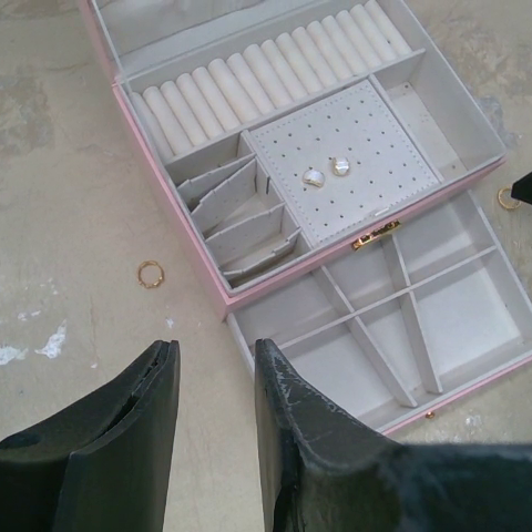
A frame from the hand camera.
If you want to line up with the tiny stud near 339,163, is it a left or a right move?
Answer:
right
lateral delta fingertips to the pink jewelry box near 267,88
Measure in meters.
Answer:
0.027m right
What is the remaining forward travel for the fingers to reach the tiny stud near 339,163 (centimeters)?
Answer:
~18.9cm
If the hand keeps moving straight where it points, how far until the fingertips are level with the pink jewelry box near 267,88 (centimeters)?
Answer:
~25.1cm
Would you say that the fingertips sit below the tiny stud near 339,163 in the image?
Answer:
yes
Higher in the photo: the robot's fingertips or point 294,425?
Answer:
the robot's fingertips
